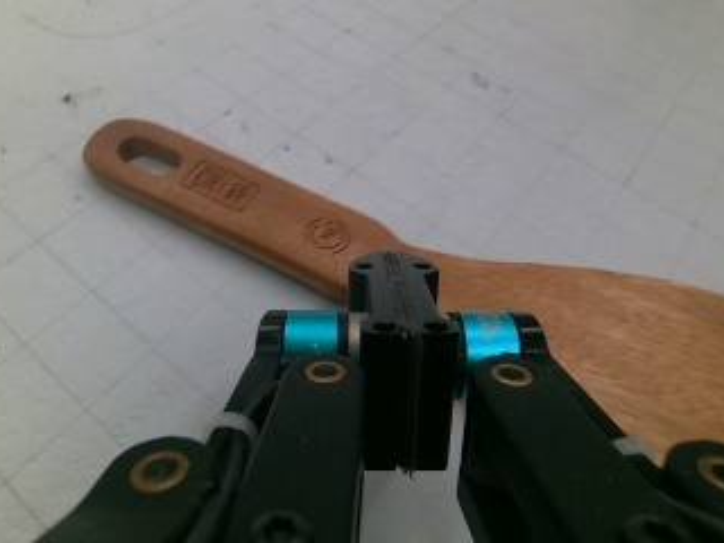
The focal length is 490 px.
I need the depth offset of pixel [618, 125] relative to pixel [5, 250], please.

Approx. 58 mm

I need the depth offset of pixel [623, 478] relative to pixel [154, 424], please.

Approx. -58 mm

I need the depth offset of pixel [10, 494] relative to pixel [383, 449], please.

Approx. 21 mm

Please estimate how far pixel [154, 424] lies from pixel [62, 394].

Approx. 23 mm

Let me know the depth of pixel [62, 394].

Approx. 109 mm

